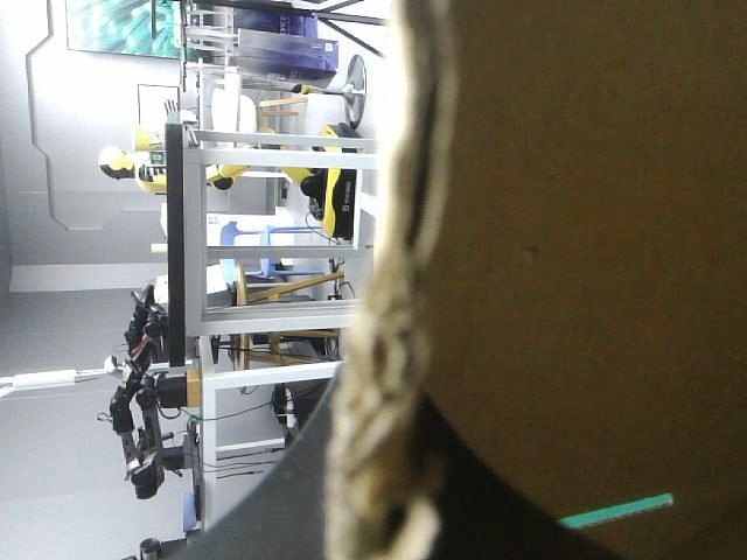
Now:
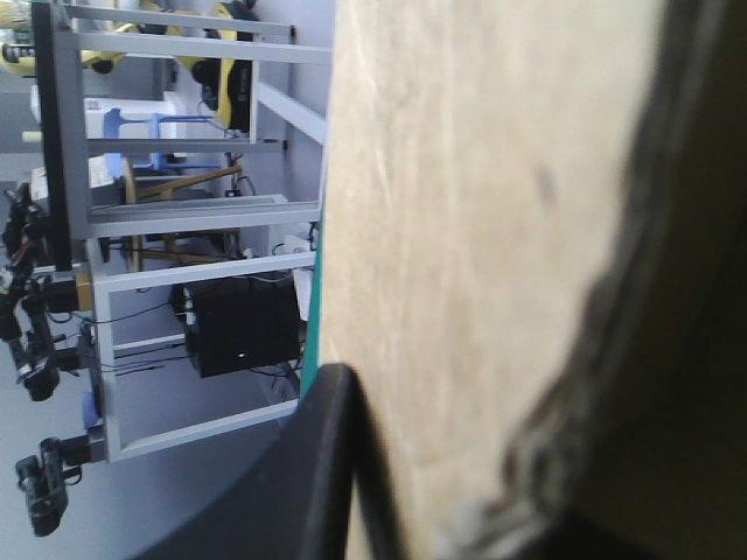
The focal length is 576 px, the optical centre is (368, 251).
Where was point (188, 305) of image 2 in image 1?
[289, 406]
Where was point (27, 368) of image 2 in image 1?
[135, 462]
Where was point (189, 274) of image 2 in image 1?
[291, 374]
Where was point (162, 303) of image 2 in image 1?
[265, 403]
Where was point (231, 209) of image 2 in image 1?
[331, 310]
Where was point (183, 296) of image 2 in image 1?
[285, 397]
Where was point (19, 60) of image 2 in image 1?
[153, 178]
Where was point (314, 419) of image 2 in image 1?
on the gripper
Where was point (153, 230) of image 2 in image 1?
[259, 329]
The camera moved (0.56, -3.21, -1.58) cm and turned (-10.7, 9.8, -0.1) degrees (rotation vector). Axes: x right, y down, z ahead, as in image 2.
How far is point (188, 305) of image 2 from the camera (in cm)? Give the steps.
Same point in image 1: (289, 406)
Lens distortion: small
Corrected for the turn = (289, 406) rotated by (10.7, -9.8, 0.1) degrees = (189, 298)
Disparity in y = 298 - 305 = -7 px, too small to triangulate
Depth by eye ~ 241.4 cm
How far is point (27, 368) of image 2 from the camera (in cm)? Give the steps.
Same point in image 1: (135, 462)
Lens distortion: small
Corrected for the turn = (135, 462) rotated by (10.7, -9.8, 0.1) degrees = (26, 359)
Disparity in y = 359 - 368 = -9 px, too small to triangulate
Depth by eye ~ 206.9 cm
